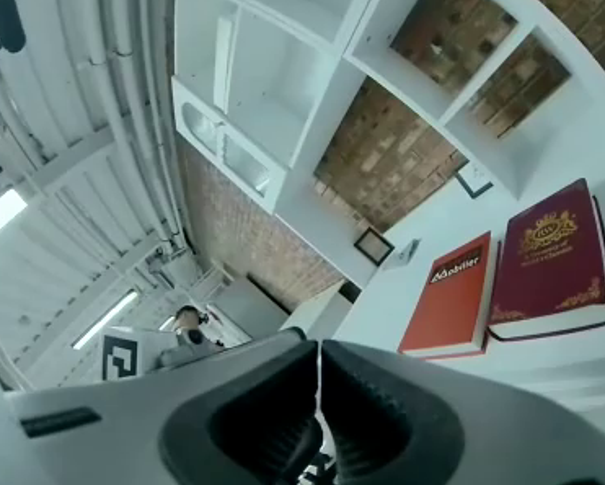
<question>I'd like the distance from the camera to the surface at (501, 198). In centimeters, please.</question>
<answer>50.3 centimeters</answer>
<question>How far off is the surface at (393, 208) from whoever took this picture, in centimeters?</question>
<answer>103.0 centimeters</answer>
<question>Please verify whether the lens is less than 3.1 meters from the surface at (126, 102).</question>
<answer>yep</answer>
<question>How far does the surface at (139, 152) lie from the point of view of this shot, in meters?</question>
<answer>1.825 meters</answer>
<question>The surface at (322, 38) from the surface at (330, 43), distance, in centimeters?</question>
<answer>2.4 centimeters</answer>
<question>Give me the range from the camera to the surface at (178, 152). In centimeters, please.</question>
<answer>206.9 centimeters</answer>
